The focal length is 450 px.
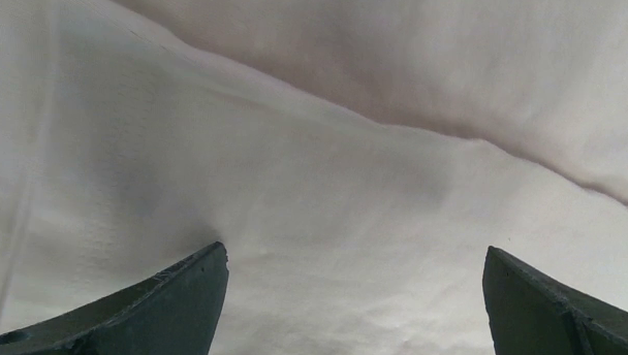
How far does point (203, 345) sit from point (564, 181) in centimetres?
15.2

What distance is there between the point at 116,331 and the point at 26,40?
82mm

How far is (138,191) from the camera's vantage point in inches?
5.81

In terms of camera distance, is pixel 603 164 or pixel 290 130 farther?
pixel 603 164

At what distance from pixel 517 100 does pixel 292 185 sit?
0.09 m

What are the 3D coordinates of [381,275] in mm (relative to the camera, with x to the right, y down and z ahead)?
(29, 41, 186)

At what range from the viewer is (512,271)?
0.380ft

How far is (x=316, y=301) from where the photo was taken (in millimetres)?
187

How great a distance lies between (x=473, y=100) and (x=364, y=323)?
0.363ft

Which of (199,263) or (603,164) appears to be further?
(603,164)

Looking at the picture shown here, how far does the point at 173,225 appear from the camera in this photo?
0.513ft

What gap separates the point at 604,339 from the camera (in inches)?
2.82

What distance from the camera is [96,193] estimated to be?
14.6 cm

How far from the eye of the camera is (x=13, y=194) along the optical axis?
0.14 meters

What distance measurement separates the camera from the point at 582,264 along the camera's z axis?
0.681ft

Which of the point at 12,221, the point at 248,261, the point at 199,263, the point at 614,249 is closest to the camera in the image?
the point at 199,263

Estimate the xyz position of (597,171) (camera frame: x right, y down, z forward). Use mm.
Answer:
(120, -3, 178)

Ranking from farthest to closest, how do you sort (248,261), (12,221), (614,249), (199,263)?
(614,249) > (248,261) > (12,221) > (199,263)

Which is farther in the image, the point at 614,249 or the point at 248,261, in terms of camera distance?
the point at 614,249

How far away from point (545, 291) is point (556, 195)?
0.325ft

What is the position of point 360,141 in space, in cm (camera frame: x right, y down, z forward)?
(1.6, -1.2, 15.2)

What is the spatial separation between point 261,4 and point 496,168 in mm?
104

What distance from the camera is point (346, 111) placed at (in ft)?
0.48
